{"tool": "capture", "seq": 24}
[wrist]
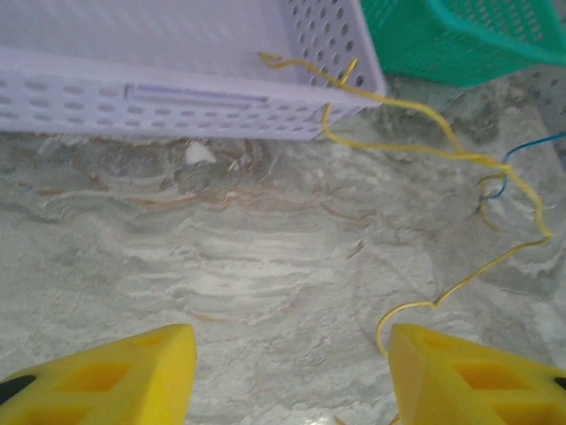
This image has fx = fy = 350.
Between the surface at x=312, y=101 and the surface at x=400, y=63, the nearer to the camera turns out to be the surface at x=312, y=101.
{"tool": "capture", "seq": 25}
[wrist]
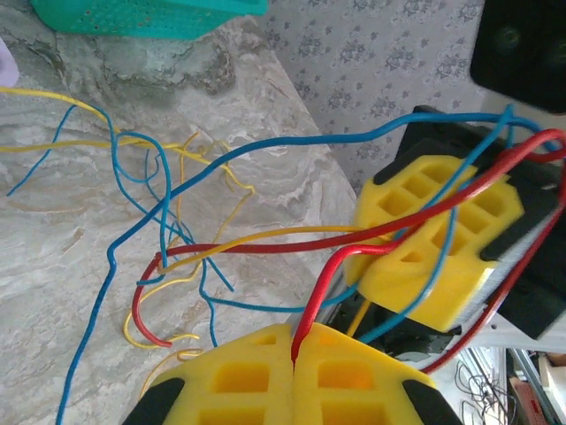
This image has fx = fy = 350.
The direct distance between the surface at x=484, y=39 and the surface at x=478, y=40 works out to 0.3 centimeters.
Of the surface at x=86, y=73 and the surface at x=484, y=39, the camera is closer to the surface at x=484, y=39.
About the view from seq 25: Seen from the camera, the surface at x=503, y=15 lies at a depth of 12.0 centimeters.
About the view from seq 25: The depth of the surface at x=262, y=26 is 68.9 centimeters.
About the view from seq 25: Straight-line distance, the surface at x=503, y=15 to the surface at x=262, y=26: 65.7 centimeters.
